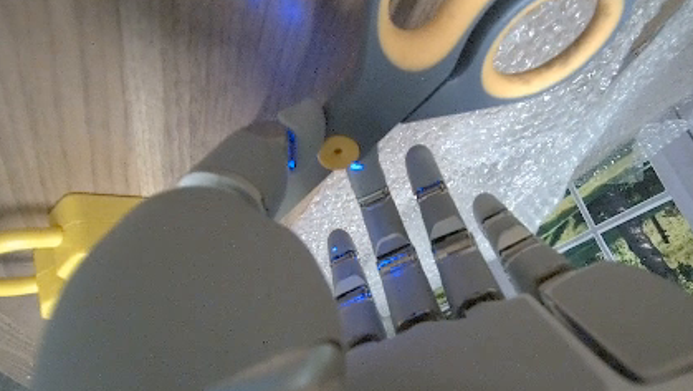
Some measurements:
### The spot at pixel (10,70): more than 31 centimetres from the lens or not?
no

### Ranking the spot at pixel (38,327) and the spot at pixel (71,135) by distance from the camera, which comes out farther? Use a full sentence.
As for the spot at pixel (38,327) and the spot at pixel (71,135), the farther away is the spot at pixel (38,327).

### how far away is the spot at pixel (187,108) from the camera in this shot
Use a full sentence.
In this image, the depth of the spot at pixel (187,108) is roughly 16.1 centimetres.

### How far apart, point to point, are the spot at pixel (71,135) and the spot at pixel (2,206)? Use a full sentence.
Measured in 3D, the distance from the spot at pixel (71,135) to the spot at pixel (2,206) is 4.8 centimetres.

